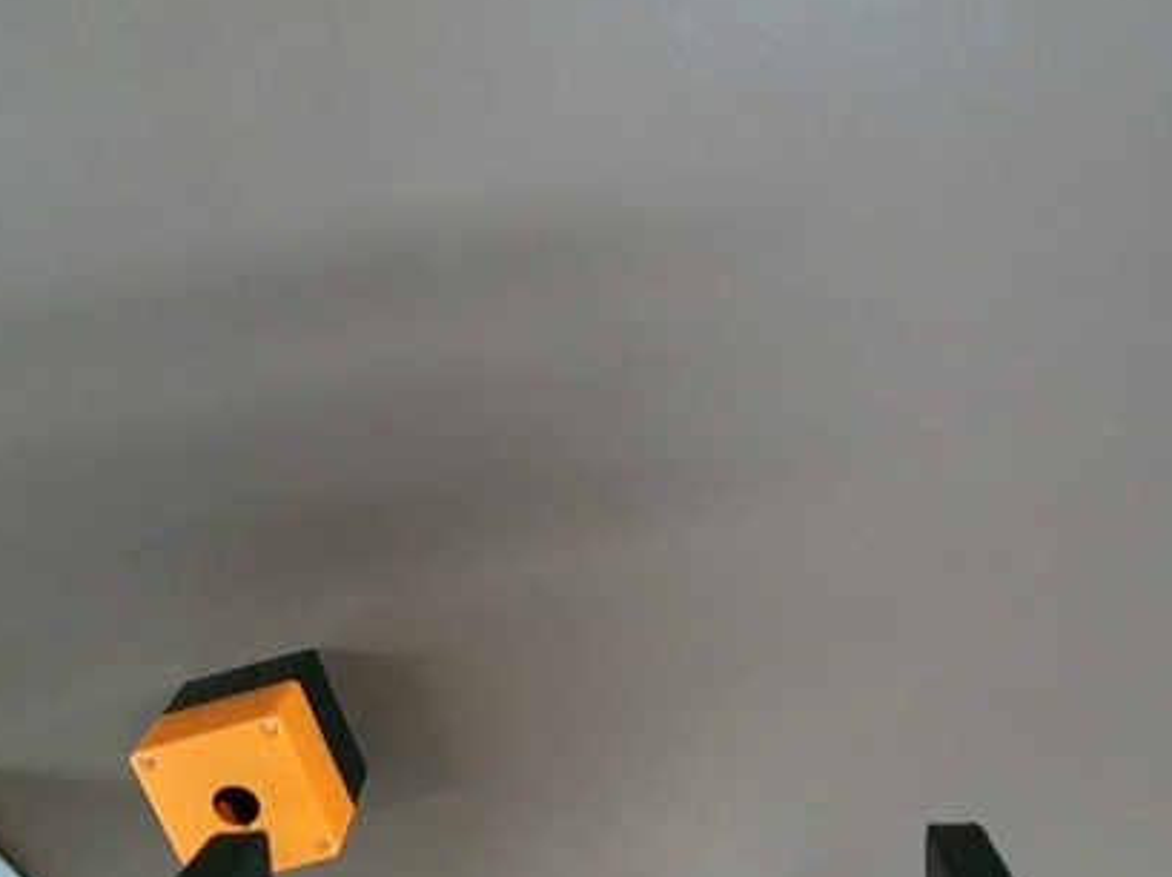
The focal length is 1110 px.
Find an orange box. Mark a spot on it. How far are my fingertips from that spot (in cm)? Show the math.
Where the fingertips would meet: pixel (601, 844), depth ≈ 16.4 cm
Orange box: pixel (250, 752), depth ≈ 49.2 cm
Forward = object depth - fingertip depth = 49.2 - 16.4 = 32.8 cm
Right of the fingertips ≈ -17.8 cm
Down from the fingertips ≈ 7.9 cm
Total distance = √(forward² + right² + down²) = √(32.8² + (-17.8)² + 7.9²) = 38.1 cm
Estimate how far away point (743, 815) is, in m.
0.584
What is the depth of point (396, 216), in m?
0.484
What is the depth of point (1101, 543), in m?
0.544
